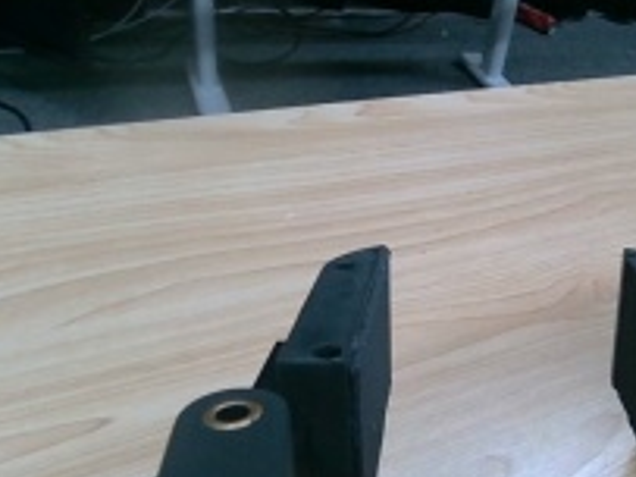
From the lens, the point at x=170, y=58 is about 69 inches away.
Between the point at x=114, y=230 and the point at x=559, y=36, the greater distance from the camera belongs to the point at x=559, y=36.
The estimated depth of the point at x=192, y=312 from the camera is 11 inches.
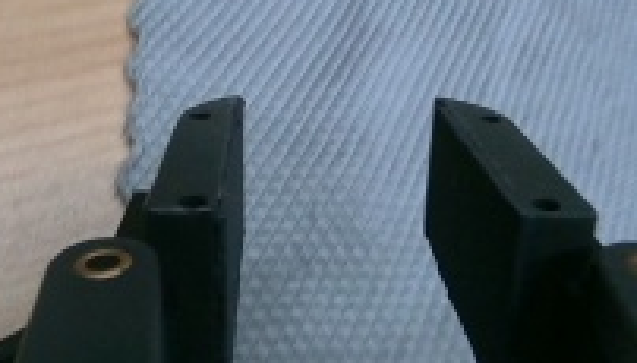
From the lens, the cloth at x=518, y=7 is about 8 inches away.
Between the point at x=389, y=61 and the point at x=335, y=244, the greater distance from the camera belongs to the point at x=389, y=61.
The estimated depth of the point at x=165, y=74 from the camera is 6 inches.
